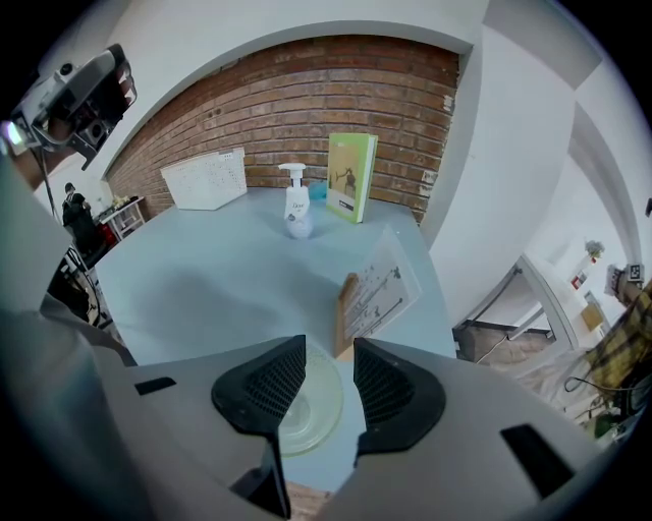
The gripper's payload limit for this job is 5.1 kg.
Say how far the surface at (224,294) is from the surface at (391,156). Round it. Tell me briefly.
Somewhere around 28 in.
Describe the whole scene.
A black-tipped gripper reaches over a light blue table that holds a white perforated basket, a white pump bottle, a green book and a sign in a wooden base. Behind the table is a brick wall framed by a white arch. Other furniture and equipment can be seen in the room to the left and right.
Quick one: depth of the white pump bottle at (296,206)? Round it. Tell me briefly.
Somewhere near 12 in.
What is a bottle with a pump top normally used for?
It is used to dispense a liquid such as soap or lotion by pressing the top.
What's the range from the camera to the light blue table at (195,276)? Round it. Tell me briefly.
Around 10 in.
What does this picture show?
It shows a wide-angle view from a gripper over a pale blue table holding several everyday objects, with a brick wall behind.
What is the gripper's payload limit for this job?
5.1 kg
